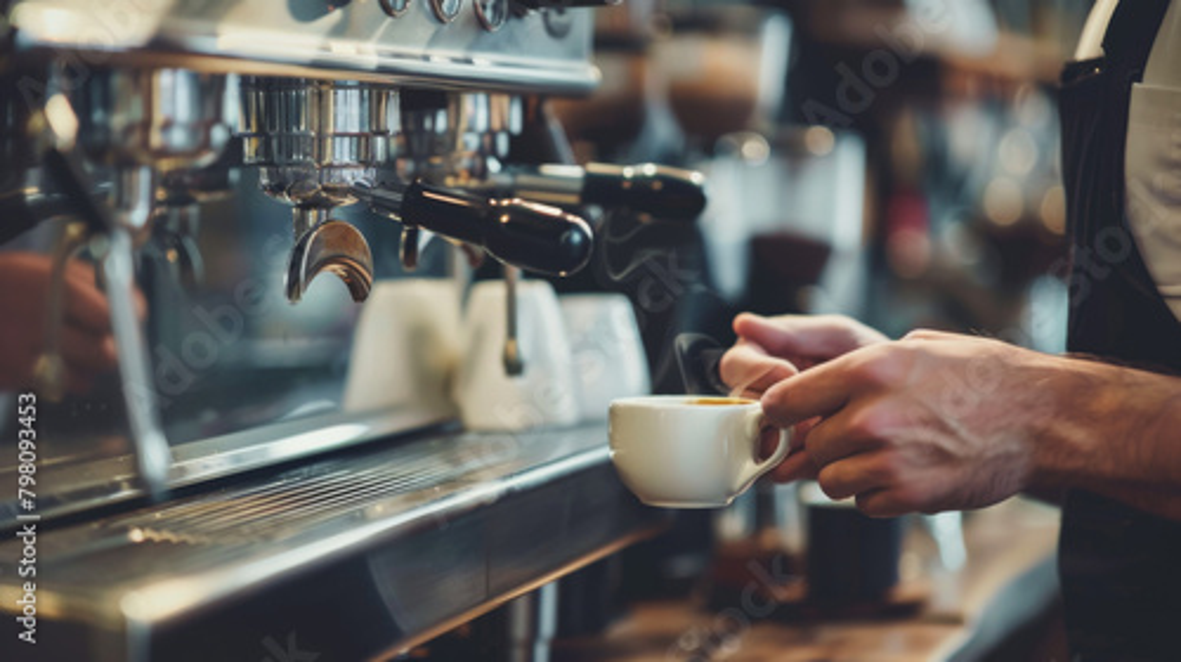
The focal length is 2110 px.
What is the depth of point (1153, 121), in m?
1.300
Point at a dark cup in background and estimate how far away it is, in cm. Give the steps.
Location: (849, 552)
Endpoints: (808, 485), (877, 601)
Apparent span = √((877 - 808)² + (601 - 485)²) = 135 px
Real span ≈ 10.3 cm
Distance from the camera = focal length × real span / apparent span = 2110 × 10.3 / 135 = 161.0 cm
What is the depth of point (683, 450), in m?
1.166
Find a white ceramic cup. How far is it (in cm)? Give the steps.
Location: (690, 448)
Endpoints: (612, 445), (787, 452)
Apparent span = √((787 - 612)² + (452 - 445)²) = 175 px
Real span ≈ 9.7 cm
Distance from the camera = focal length × real span / apparent span = 2110 × 9.7 / 175 = 117.0 cm
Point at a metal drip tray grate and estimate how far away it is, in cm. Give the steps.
Location: (282, 502)
Endpoints: (107, 526), (461, 469)
Apparent span = √((461 - 107)² + (526 - 469)²) = 359 px
Real span ≈ 19.5 cm
Distance from the camera = focal length × real span / apparent span = 2110 × 19.5 / 359 = 114.6 cm
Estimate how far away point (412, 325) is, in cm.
146.4
